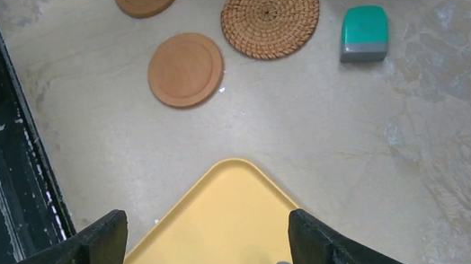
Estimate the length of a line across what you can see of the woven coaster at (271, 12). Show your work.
Physical size: about 10.8 cm
Edge pixels: (221, 14), (318, 14)
Apparent size = 318 - 221 = 97 px
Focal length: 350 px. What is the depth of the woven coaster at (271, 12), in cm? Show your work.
Depth = focal length * physical size / apparent size = 350 * 10.8 / 97 = 39.0 cm
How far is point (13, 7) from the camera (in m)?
0.49
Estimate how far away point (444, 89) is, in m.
0.34
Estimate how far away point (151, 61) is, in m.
0.42
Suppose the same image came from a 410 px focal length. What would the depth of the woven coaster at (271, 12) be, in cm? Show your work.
Depth = focal length * physical size / apparent size = 410 * 10.8 / 97 = 45.6 cm
